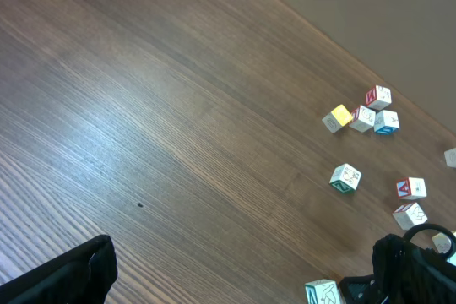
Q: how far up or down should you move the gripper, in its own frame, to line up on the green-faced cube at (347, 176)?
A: 5.4 in down
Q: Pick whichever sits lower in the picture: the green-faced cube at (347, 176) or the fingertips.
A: The fingertips
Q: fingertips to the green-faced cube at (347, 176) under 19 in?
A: Yes
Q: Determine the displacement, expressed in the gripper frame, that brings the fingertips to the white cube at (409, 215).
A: 9.6 in right, then 7.7 in down, then 10.2 in forward
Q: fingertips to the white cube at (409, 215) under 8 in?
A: No
